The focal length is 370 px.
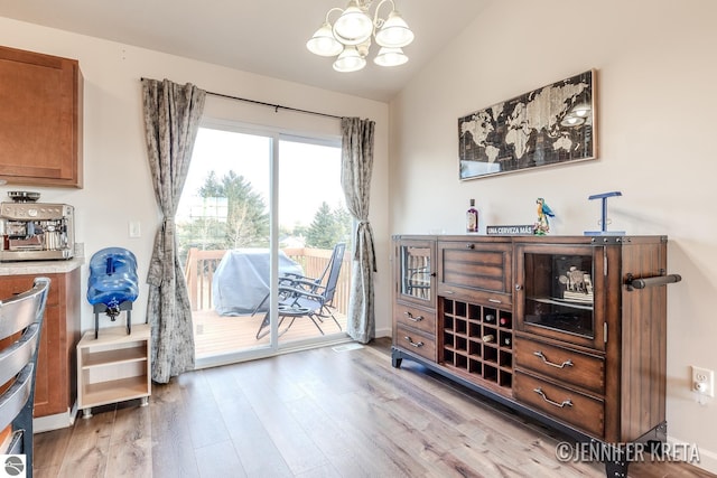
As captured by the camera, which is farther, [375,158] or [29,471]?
[375,158]

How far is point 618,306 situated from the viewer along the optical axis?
1.72 metres

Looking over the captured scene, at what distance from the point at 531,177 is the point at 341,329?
2435mm

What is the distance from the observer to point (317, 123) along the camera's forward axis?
3680 millimetres

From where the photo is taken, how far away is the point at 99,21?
256cm

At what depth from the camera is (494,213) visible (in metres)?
2.92

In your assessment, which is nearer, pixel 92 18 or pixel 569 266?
pixel 569 266

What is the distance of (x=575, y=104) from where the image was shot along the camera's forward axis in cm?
233

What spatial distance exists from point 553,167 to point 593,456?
1.72 metres

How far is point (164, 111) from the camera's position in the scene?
2.83 m

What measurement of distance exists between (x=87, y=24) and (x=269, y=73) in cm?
134

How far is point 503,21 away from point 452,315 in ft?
7.43

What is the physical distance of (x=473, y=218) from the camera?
298 cm

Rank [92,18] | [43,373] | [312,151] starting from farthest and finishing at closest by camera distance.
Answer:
[312,151] → [92,18] → [43,373]

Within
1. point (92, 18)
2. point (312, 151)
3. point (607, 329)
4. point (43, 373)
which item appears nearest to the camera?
point (607, 329)

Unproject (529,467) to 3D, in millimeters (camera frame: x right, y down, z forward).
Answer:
(844, 1130, 1811)

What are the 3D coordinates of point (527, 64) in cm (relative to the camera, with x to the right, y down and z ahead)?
(122, -126, 265)

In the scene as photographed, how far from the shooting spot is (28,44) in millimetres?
2500

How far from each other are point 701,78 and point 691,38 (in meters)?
0.22

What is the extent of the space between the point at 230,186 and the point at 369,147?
1.49 meters

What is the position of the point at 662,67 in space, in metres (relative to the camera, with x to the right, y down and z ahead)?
(1.63, -0.92, 1.96)

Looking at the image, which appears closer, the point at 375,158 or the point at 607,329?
the point at 607,329

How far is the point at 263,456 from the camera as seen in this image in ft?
6.23
